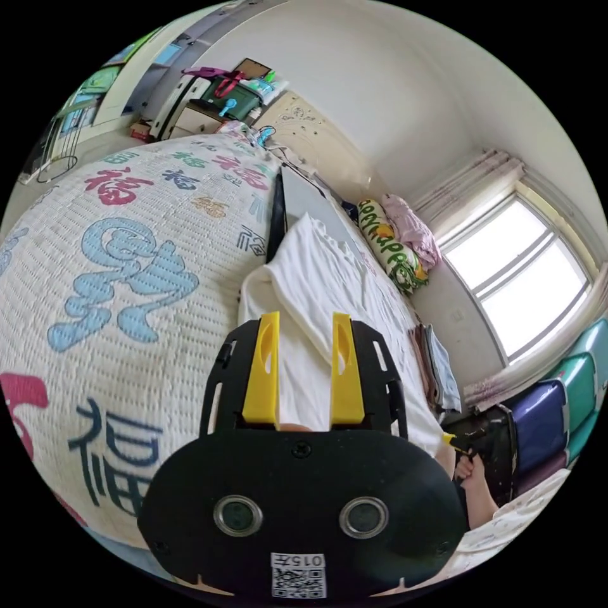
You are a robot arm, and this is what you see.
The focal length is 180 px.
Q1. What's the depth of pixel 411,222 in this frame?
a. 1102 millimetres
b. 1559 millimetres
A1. b

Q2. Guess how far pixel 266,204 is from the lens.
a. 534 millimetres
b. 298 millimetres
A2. a

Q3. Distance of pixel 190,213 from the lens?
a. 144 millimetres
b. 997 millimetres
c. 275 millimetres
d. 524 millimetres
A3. c

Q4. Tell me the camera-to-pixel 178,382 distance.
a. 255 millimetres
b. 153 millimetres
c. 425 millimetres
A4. b

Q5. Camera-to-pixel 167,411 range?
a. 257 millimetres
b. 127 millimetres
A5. b

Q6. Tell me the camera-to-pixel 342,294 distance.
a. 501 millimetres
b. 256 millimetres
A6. a

